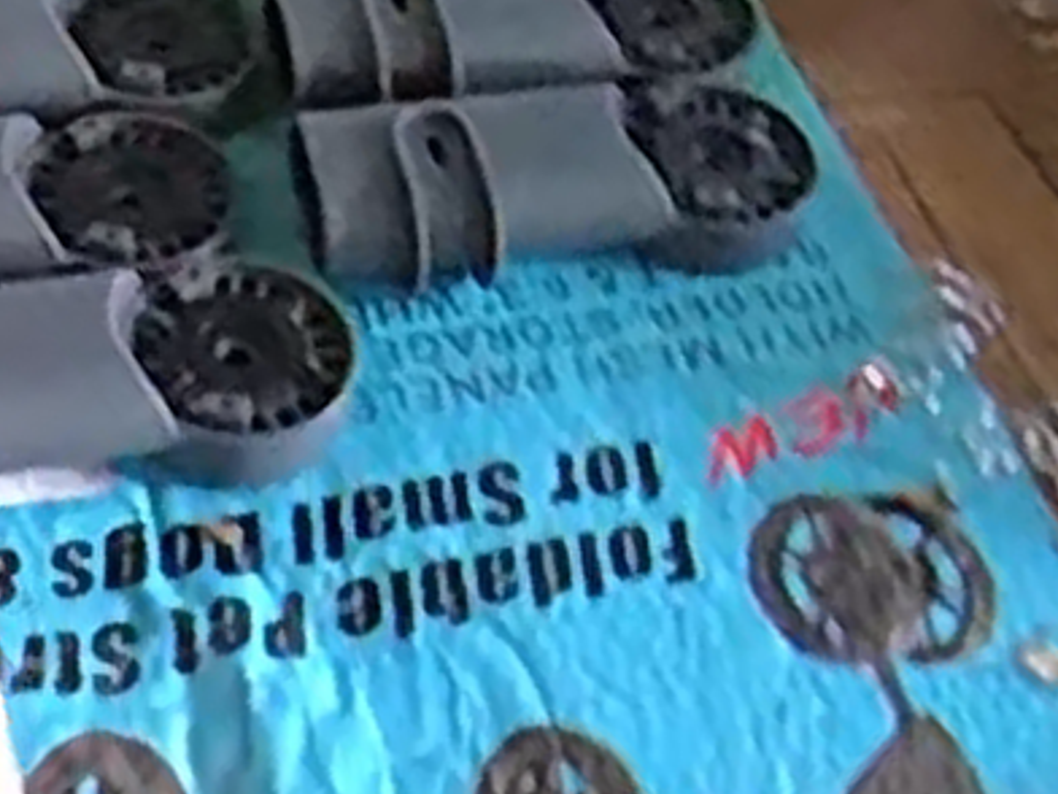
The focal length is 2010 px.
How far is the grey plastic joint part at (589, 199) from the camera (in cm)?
60.9
